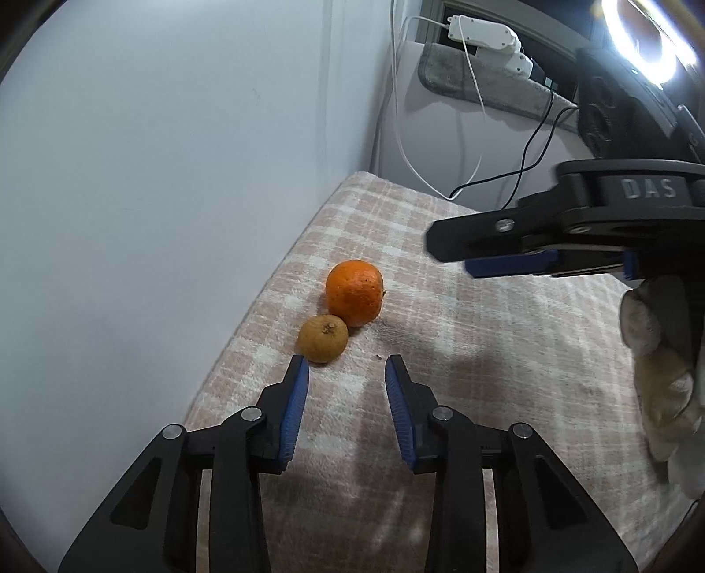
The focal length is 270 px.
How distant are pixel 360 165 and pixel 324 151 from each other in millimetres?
179

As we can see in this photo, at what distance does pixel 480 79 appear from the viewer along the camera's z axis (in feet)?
0.889

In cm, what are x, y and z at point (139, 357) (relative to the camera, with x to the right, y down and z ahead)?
(-7.7, 2.4, 7.6)

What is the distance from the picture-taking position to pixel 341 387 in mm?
137

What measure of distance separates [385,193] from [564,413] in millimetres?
264

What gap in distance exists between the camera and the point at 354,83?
0.213 metres

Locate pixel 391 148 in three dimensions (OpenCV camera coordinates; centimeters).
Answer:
(7.5, -24.6, 41.2)

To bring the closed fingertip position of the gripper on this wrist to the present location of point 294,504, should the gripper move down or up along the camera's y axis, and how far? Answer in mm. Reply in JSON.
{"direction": "down", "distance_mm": 61}

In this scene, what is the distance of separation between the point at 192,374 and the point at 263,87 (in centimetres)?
14.3

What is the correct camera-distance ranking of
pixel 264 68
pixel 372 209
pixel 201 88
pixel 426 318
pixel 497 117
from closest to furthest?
pixel 201 88 < pixel 264 68 < pixel 426 318 < pixel 372 209 < pixel 497 117

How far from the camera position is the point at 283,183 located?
157 millimetres

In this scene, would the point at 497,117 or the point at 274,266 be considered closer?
the point at 274,266

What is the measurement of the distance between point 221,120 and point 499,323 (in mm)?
209

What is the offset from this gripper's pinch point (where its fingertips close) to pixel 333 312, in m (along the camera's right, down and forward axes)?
(-0.008, -0.024, 0.022)

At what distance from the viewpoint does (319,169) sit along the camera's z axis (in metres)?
0.211

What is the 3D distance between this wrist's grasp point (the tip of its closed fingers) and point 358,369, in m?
0.019

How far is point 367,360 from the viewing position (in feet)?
0.497

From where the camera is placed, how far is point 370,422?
125 millimetres

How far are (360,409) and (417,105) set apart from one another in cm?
42.6

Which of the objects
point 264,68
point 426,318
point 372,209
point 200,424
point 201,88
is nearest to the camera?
point 201,88

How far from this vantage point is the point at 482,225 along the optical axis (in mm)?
87

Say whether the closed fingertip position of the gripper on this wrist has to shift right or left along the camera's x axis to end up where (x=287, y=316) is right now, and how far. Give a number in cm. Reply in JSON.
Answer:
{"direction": "left", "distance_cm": 3.7}

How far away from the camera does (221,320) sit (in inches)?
5.20

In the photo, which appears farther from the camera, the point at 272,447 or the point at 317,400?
the point at 317,400

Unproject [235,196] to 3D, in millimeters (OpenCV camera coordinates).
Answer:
(-52, -45, 114)

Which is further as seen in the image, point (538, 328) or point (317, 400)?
point (538, 328)
